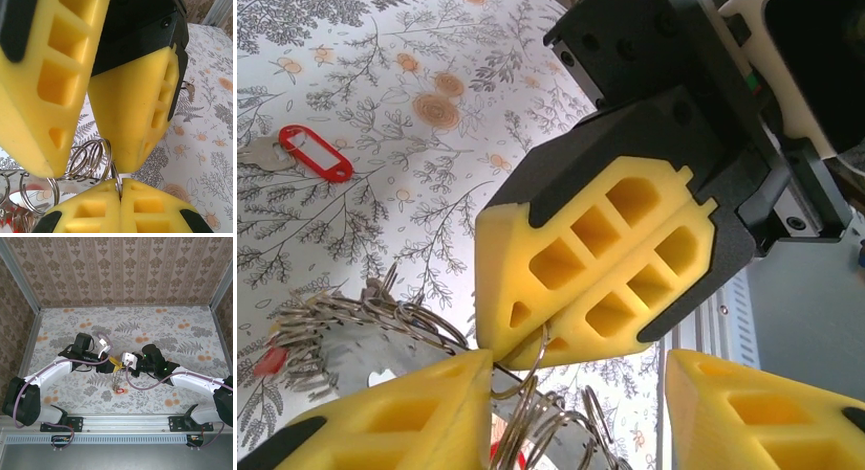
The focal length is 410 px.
Horizontally, the red-tagged key at (314, 154) is offset from the gripper to the left.
